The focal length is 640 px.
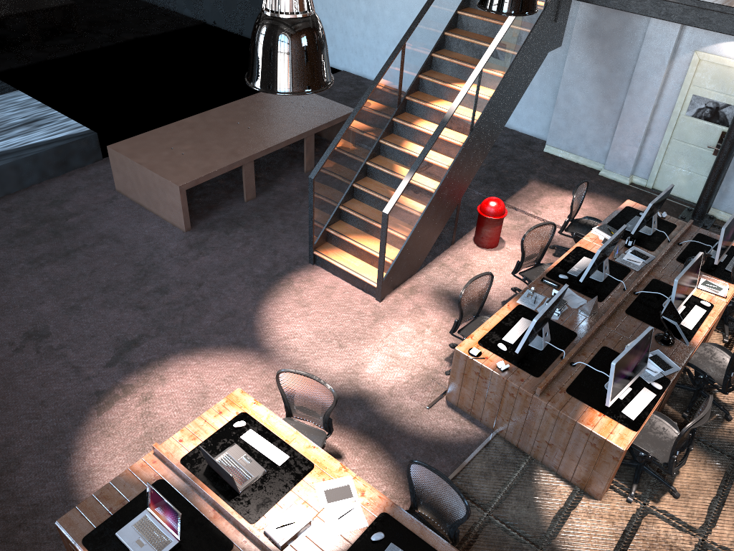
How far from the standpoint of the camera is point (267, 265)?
27.3 feet

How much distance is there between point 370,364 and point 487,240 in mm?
2839

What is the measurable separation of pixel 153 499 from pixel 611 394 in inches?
149

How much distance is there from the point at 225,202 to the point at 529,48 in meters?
4.77

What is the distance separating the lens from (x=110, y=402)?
20.9ft

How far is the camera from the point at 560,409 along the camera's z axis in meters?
5.64

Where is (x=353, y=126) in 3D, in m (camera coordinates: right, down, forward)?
(-0.16, -1.84, 7.85)

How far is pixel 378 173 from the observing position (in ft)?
27.4

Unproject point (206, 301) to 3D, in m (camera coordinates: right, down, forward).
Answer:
(-1.93, 0.32, 7.67)

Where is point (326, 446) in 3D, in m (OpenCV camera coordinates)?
(-0.39, 1.63, 6.07)

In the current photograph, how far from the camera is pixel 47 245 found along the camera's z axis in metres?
8.39

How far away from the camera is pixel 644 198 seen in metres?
10.3

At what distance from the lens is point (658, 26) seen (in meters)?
9.27

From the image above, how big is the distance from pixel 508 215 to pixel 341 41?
655 centimetres

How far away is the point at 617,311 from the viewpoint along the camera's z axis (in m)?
6.77

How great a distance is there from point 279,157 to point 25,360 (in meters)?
5.37

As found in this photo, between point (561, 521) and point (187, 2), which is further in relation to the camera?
point (187, 2)

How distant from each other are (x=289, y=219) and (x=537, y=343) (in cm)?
431

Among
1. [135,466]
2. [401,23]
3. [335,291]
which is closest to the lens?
[135,466]

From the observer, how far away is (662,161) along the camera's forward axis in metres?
10.2

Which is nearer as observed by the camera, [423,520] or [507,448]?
[423,520]

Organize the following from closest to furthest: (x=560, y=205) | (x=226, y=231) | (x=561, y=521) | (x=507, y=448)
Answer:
1. (x=561, y=521)
2. (x=507, y=448)
3. (x=226, y=231)
4. (x=560, y=205)

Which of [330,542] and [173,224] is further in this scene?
[173,224]
